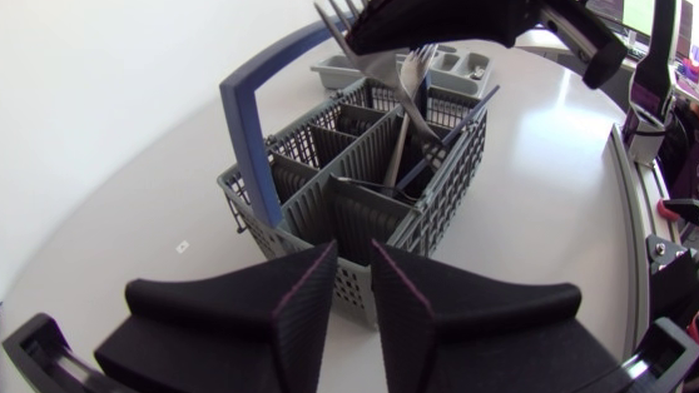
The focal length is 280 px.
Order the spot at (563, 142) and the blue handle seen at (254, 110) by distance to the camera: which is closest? blue handle seen at (254, 110)
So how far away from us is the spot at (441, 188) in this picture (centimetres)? 19.9
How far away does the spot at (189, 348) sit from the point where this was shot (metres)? 0.037
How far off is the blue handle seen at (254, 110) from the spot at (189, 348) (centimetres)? 10.7
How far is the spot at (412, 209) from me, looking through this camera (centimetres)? 17.7
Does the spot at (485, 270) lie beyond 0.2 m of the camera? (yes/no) Yes
